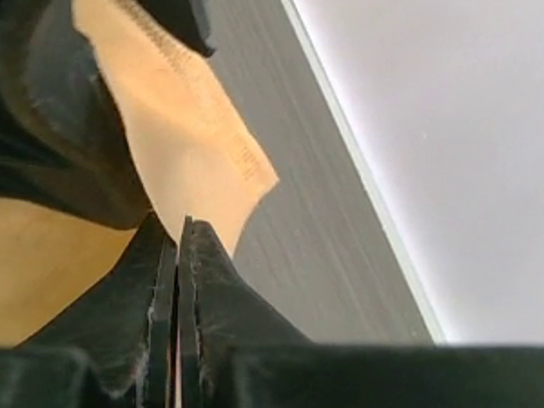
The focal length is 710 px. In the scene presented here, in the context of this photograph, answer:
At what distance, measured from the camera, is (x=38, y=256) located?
15.9 centimetres

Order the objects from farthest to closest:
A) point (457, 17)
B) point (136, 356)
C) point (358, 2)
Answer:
1. point (358, 2)
2. point (457, 17)
3. point (136, 356)

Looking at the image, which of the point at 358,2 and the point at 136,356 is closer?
the point at 136,356

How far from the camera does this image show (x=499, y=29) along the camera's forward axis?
614mm

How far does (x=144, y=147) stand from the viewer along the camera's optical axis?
0.15 meters

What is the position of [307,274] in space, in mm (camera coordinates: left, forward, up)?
(-29, 643, -61)

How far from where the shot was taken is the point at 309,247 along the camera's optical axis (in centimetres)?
65.4

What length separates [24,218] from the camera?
0.520 feet

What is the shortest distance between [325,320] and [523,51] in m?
0.28

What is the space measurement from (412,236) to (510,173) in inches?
5.02

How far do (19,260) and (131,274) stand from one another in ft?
0.22

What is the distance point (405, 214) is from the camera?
2.417 ft

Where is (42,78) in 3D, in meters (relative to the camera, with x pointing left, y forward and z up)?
(0.035, 0.105, 0.019)

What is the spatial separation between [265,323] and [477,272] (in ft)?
2.11

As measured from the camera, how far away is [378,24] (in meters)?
0.69

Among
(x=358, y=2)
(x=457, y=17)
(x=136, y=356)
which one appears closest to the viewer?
(x=136, y=356)

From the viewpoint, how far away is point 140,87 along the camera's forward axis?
15.5 cm

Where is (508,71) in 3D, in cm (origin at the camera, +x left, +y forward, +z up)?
(-19.9, 62.1, 11.3)

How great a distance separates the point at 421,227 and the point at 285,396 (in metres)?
0.71

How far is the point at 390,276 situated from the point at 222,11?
30.2cm

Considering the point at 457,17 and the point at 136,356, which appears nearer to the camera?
the point at 136,356

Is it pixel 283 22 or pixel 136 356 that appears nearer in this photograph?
pixel 136 356

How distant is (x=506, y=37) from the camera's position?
0.61 meters
